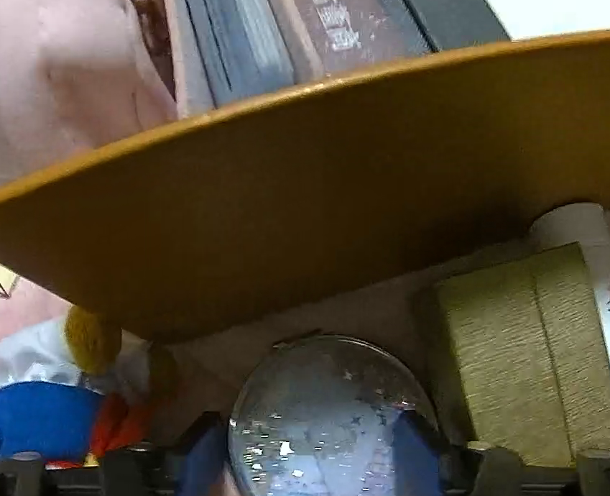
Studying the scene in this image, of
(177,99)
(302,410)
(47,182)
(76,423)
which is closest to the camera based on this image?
(47,182)

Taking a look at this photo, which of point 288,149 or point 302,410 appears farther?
point 302,410

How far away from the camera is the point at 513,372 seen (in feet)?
0.420

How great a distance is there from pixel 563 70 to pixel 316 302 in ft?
0.374

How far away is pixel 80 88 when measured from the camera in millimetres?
80

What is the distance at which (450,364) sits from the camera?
134mm

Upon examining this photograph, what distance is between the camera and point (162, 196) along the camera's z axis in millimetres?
85

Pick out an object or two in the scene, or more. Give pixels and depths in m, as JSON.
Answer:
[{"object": "mustard box", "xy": [384, 162], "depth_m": 0.097}, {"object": "olive-gold box", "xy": [521, 356], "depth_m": 0.129}, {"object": "pink pouch", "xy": [54, 33], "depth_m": 0.076}, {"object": "card album", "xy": [226, 4], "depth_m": 0.098}, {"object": "sailor plush", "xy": [47, 400], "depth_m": 0.118}, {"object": "round glitter-filled disc", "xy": [327, 450], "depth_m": 0.155}]

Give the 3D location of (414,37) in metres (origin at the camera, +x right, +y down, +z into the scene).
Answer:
(0.027, -0.054, 0.124)

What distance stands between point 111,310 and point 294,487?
0.078 m

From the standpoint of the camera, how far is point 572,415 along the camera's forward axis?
0.126 metres

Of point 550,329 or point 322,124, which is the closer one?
point 322,124

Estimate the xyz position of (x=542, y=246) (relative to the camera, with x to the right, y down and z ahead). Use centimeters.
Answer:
(7.9, -0.2, 16.4)

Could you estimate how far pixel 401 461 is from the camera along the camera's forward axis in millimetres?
136

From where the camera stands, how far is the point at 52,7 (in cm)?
7.5

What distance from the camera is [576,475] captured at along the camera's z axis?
0.081 meters

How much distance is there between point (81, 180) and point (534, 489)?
0.092 metres

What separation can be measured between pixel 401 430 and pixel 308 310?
0.053 metres
